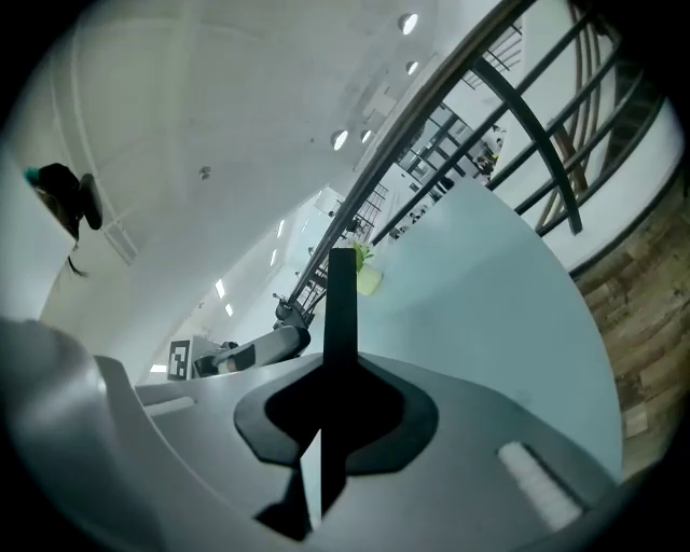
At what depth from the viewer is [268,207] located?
301.0 cm

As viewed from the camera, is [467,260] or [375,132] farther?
[375,132]

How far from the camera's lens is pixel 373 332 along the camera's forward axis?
389mm

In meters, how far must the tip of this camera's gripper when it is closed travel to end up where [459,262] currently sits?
0.28

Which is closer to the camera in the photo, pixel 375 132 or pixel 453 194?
pixel 453 194

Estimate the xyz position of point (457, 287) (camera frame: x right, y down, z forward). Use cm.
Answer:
(18.9, 2.3, 23.8)

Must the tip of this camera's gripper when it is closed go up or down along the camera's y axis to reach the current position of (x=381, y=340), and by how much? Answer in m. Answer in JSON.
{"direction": "down", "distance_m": 0.094}

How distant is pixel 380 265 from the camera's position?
627 millimetres

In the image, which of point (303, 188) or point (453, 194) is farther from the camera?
point (303, 188)

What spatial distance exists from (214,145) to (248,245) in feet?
5.79

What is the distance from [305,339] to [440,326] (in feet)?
0.66

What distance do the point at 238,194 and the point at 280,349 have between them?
3397 millimetres

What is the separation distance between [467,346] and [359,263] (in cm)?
38.1

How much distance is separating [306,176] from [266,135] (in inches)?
59.80

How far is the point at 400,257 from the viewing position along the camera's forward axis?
1.676 ft

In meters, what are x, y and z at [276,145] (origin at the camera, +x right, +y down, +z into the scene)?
(-1.445, -2.779, 2.834)

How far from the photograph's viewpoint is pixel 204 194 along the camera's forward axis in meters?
2.03

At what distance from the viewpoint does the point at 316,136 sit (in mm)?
3627

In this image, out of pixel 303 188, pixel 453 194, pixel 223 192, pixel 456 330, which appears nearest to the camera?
pixel 456 330

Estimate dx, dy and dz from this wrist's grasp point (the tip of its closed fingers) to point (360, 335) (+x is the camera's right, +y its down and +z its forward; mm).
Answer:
(54, 119, 327)

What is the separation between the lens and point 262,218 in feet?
9.49

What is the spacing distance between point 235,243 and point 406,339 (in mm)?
2986

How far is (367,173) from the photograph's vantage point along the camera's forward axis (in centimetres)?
57.1

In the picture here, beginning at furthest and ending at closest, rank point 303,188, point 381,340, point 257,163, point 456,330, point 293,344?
point 303,188
point 257,163
point 381,340
point 456,330
point 293,344

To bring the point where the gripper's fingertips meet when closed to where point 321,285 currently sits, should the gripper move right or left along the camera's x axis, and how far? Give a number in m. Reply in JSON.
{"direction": "left", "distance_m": 0.158}

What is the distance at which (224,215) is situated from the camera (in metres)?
2.34

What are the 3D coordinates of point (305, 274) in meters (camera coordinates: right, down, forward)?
(-0.282, 0.005, 1.192)
